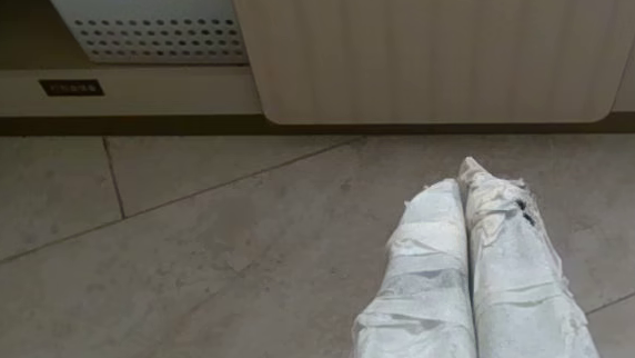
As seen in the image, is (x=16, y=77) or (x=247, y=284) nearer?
(x=247, y=284)

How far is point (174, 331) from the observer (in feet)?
2.562

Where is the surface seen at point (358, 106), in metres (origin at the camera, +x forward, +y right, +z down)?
(0.841, 0.048, -0.083)

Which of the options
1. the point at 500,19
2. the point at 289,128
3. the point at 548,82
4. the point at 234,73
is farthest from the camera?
the point at 289,128

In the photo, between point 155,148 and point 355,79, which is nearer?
point 355,79

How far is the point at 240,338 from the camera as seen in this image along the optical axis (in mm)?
766

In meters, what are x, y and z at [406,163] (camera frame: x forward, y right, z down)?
(0.878, 0.111, -0.017)

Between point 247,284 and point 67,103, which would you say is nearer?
point 247,284

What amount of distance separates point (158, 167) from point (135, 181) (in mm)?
32

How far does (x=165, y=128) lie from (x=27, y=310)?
0.274 metres

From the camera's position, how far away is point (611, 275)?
2.446 ft

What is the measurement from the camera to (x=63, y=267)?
85.2 centimetres

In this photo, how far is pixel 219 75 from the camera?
0.858 meters

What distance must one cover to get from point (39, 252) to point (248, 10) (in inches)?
15.02

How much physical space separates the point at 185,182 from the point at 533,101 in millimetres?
430

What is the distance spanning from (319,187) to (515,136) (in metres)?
0.255

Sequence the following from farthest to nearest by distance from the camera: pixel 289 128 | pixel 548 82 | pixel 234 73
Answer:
pixel 289 128
pixel 234 73
pixel 548 82

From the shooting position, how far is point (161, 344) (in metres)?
0.775

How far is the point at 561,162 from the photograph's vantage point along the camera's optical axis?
846mm

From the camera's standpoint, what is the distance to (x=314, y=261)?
81.1 cm

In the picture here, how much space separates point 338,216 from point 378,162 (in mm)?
91

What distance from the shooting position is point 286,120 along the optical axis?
871 mm

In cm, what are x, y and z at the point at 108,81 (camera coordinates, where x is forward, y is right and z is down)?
(87.9, -24.2, -11.1)
